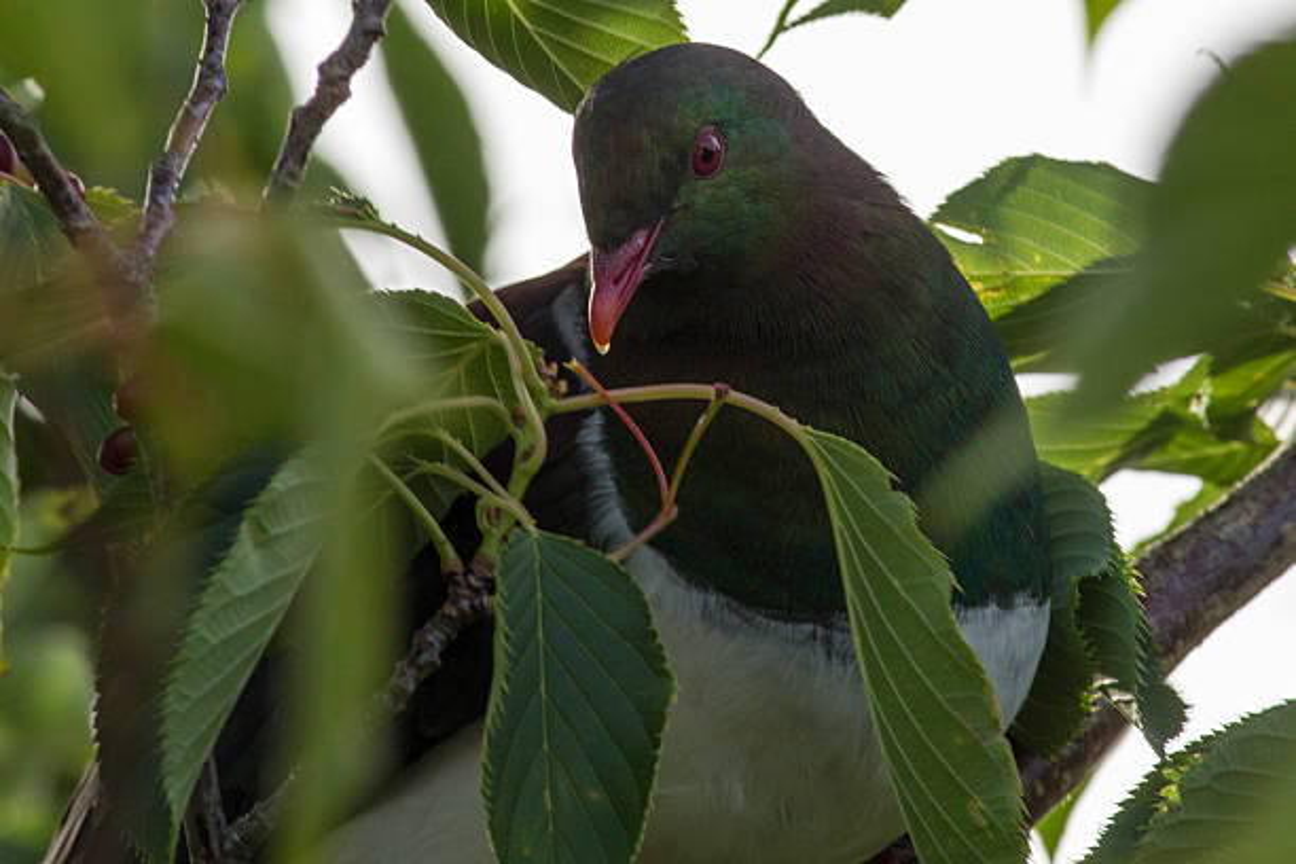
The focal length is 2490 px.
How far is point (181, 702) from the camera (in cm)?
51.2
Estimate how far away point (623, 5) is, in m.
0.685
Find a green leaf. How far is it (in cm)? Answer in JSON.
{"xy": [236, 627], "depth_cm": 51.5}
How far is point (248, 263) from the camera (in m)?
0.393
